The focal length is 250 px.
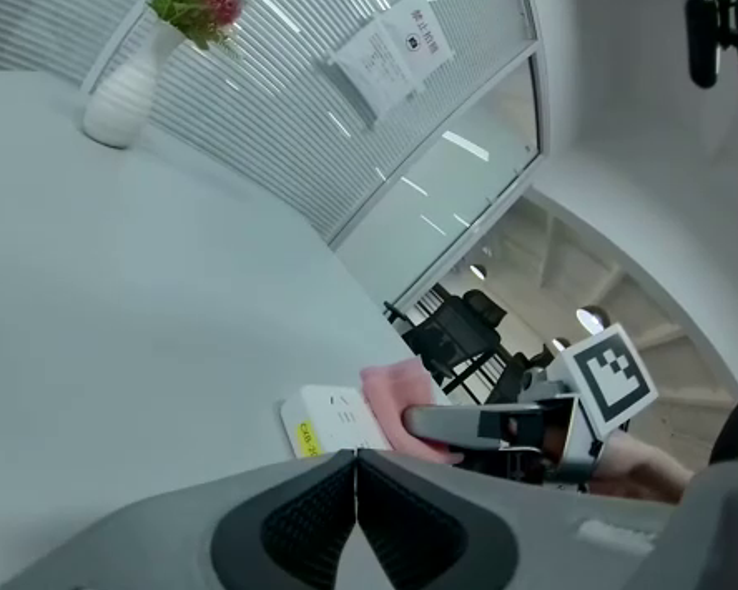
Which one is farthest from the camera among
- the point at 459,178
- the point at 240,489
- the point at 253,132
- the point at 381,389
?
the point at 459,178

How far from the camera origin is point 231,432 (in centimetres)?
12.6

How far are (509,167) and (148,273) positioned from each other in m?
2.314

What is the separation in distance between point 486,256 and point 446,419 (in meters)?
5.444

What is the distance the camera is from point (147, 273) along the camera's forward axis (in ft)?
0.553

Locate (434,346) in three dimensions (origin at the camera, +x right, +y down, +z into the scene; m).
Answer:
(0.479, 0.369, 1.759)

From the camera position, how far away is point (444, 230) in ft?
6.138

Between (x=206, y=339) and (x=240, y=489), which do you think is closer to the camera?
(x=240, y=489)

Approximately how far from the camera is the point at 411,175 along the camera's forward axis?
1.455m

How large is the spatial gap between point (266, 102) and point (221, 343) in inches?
35.23

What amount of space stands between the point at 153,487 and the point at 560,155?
9.773 ft

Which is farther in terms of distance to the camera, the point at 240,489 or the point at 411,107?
the point at 411,107

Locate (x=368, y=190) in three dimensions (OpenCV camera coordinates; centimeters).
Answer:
(-0.3, -51.5, 120.2)

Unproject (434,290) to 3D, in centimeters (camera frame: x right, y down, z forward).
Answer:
(58.1, -5.0, 219.4)

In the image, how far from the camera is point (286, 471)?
0.072 m

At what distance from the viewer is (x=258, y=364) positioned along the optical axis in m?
0.191

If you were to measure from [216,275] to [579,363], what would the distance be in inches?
13.10

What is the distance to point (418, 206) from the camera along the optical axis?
1.625 m

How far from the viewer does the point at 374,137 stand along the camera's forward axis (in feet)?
3.375

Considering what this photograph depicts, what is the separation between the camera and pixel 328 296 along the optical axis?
454 millimetres

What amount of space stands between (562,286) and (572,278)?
10.90 inches

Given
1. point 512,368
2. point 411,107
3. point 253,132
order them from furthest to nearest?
point 512,368, point 411,107, point 253,132

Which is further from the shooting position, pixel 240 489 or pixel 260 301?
pixel 260 301
